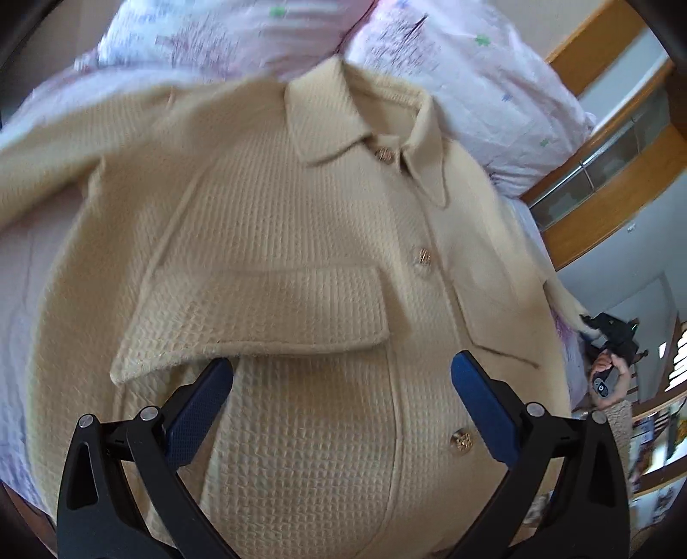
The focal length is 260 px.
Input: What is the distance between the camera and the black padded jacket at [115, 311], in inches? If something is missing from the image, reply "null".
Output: null
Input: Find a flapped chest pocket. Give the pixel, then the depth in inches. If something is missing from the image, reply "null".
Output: [262, 310], 6.0in
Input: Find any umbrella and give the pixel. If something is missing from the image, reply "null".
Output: null
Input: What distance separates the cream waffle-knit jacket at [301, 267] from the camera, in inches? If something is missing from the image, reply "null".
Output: 7.2
